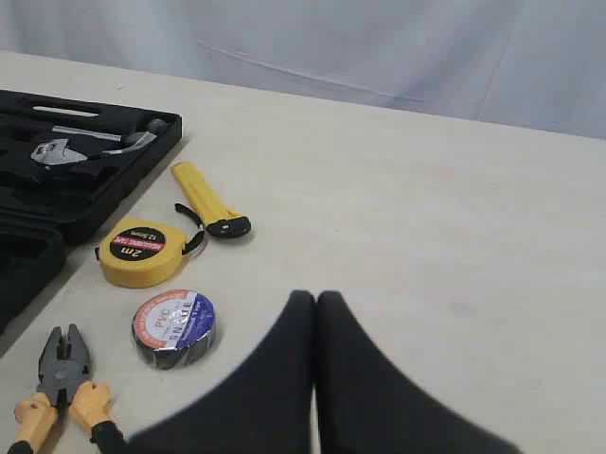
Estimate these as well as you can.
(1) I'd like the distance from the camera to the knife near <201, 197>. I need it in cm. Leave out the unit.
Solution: 43.6
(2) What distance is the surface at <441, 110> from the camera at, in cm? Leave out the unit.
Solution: 86.4
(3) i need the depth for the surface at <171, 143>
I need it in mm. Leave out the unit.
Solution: 528
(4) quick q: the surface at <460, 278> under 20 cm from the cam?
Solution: Nope.
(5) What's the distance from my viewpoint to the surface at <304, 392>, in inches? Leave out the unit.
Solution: 2.8
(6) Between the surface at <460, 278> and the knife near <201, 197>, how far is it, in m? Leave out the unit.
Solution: 0.240
